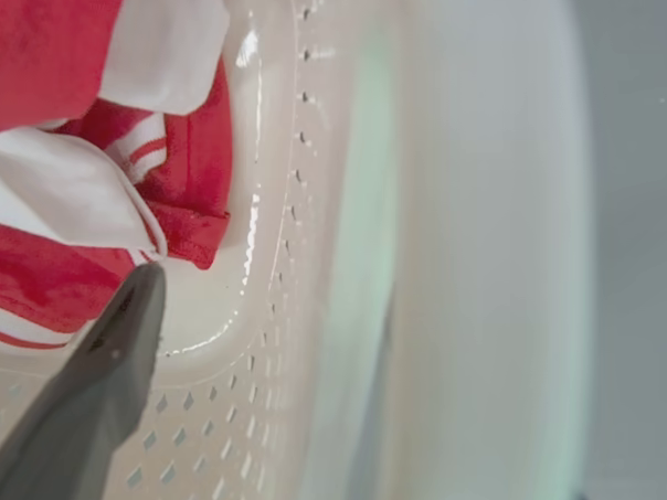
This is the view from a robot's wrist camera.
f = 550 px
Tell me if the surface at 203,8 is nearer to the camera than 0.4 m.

yes

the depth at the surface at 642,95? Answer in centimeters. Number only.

20.9

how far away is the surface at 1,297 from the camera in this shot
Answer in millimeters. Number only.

196

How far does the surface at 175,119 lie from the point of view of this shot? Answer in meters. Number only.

0.190

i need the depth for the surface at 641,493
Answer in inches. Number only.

9.9

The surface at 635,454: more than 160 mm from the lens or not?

yes

